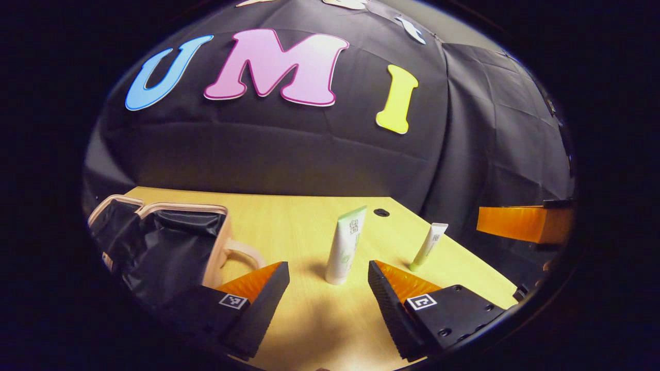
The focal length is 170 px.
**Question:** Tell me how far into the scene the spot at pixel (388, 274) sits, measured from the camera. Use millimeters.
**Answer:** 103 millimeters

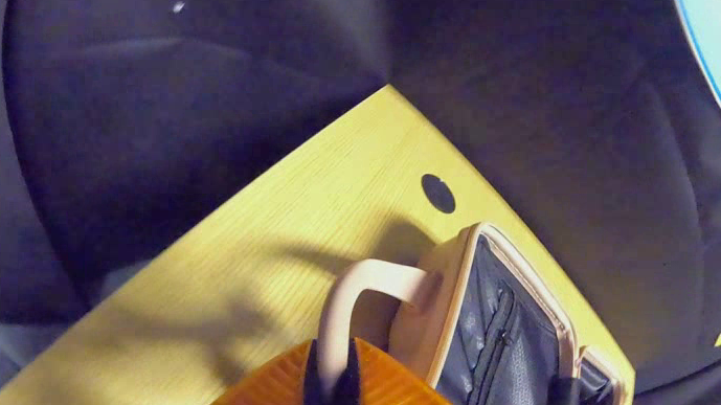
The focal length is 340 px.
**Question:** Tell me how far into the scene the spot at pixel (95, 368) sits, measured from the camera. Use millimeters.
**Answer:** 112 millimeters

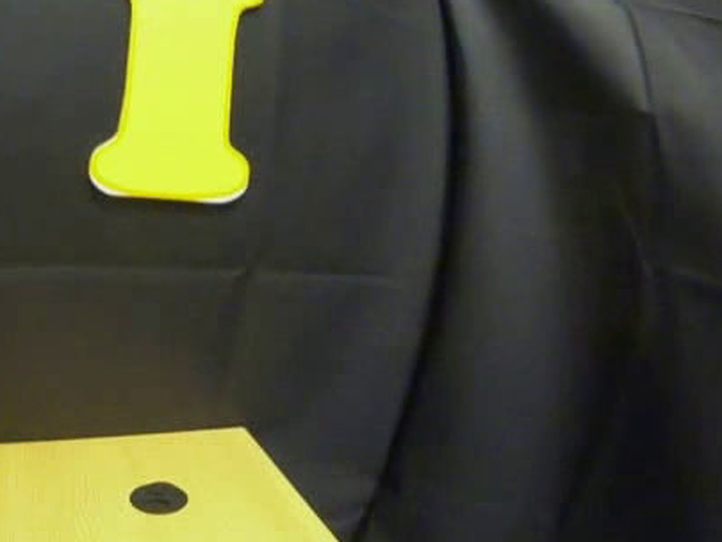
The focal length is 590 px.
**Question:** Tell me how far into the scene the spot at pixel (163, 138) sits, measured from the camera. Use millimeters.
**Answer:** 498 millimeters

